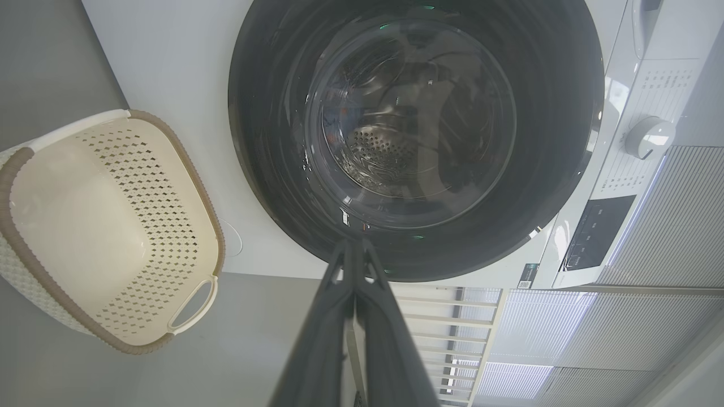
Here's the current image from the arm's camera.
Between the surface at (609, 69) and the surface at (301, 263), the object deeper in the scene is the surface at (301, 263).
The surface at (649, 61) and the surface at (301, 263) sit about 577mm from each other.
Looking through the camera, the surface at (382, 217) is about 451mm away.
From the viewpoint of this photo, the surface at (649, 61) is 288mm away.
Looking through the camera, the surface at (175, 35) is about 353mm away.
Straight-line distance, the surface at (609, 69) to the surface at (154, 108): 604mm.
